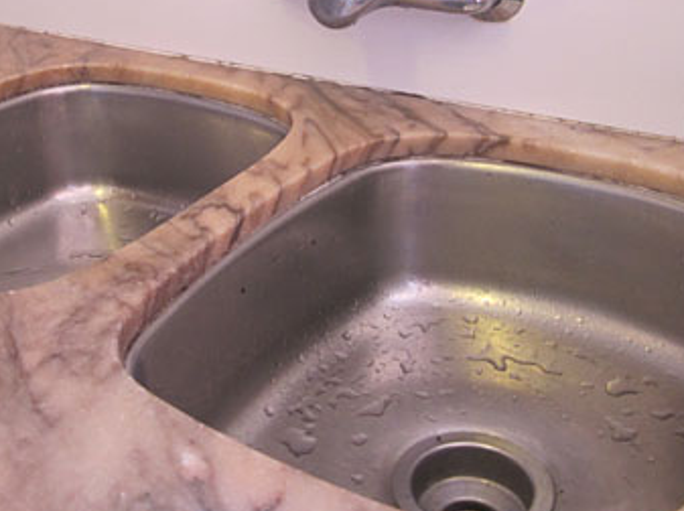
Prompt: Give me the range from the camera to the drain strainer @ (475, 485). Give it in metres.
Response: It's about 0.971 metres away.

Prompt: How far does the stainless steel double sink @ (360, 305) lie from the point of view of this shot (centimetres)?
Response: 108.4 centimetres or so.

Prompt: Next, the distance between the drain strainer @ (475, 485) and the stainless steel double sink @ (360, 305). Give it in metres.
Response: 0.173 metres or so.

